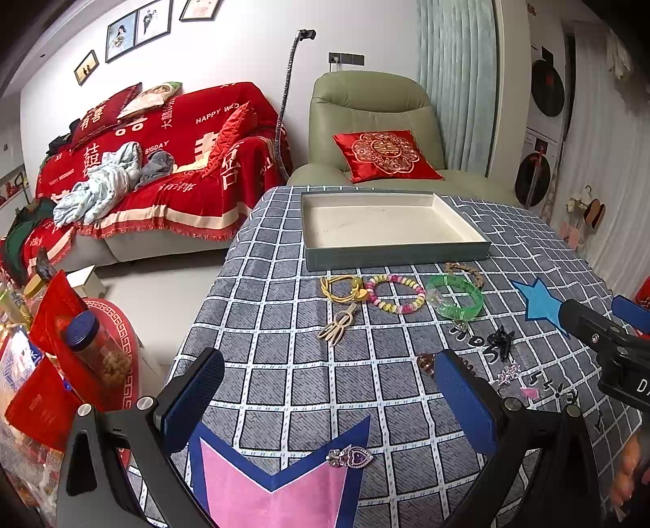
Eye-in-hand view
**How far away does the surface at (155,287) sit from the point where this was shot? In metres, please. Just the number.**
1.096

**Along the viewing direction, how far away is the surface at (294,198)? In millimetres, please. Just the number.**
527

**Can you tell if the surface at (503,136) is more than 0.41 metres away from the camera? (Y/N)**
Y

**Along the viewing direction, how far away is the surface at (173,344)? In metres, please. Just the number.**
0.865

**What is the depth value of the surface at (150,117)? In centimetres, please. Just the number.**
109.3

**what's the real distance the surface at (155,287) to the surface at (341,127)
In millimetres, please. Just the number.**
1287

